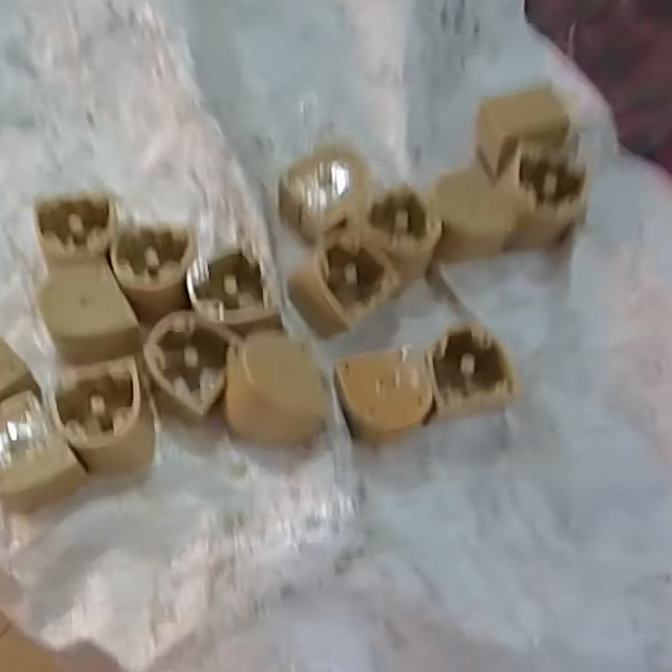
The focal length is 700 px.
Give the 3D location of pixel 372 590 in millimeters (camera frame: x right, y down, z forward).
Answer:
(17, 128, 343)

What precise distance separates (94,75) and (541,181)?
30.6 centimetres

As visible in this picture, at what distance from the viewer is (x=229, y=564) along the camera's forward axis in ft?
1.101

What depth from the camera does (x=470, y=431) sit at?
411 millimetres

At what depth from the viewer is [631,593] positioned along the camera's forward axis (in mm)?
376

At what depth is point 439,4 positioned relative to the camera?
1.746ft

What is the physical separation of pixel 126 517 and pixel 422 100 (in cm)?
33.8

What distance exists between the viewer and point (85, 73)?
19.29 inches

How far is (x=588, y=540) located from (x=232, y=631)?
7.87 inches

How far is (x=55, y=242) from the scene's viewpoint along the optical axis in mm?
389

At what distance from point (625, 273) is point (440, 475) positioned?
0.539 feet

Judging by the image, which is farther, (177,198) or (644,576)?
(177,198)

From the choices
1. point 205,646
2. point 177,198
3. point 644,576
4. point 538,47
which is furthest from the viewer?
point 538,47

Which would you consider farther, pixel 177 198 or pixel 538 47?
pixel 538 47

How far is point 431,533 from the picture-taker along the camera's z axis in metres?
0.368

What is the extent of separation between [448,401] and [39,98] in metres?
0.348

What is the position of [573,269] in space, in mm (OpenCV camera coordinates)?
(143, -38, 451)

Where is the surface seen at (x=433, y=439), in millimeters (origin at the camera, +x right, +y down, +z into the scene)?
(54, 61, 404)

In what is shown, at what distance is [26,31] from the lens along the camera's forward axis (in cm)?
50.7

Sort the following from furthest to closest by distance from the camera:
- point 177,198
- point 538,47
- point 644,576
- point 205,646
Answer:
1. point 538,47
2. point 177,198
3. point 644,576
4. point 205,646

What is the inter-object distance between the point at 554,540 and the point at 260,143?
0.312 meters

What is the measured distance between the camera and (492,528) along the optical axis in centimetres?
38.6

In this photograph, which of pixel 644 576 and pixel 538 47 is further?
pixel 538 47
